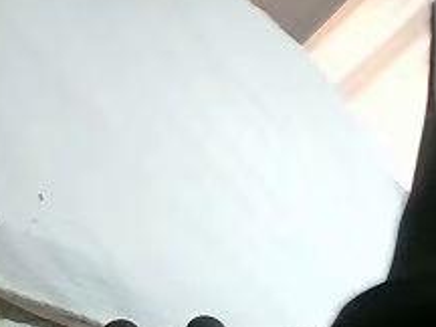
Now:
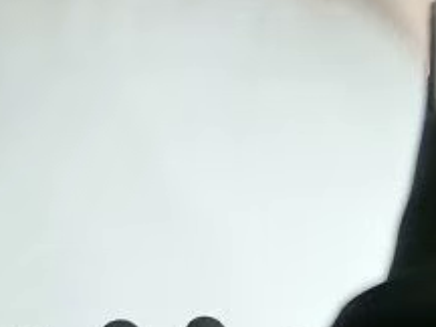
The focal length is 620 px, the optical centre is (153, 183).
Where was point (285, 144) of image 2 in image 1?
[133, 49]
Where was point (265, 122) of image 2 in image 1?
[115, 34]
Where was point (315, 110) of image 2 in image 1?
[147, 21]
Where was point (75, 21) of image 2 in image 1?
out of view
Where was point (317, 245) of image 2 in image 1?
[169, 115]
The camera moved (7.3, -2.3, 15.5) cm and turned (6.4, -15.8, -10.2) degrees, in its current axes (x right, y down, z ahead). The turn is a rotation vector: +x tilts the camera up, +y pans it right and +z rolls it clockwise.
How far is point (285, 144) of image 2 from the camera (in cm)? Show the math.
Match in image 1: (133, 49)
Lens distortion: small
With the camera's turn undone = (133, 49) rotated by (-6.4, 15.8, 10.2) degrees = (324, 131)
Parallax in x = 324 - 285 = 39 px
Pixels from centre = 324 - 153 = 171 px
Depth = (focal length × move right - pixels from centre × move ahead) / parallax = (620 × 7.3 - 171 × 15.5) / 39 = (4526 - 2650.5) / 39 = 1875.5 / 39 = 48.1 cm
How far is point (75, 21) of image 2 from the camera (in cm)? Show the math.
Match in image 1: out of view, so can't triangulate
Depth ≈ 42.8 cm
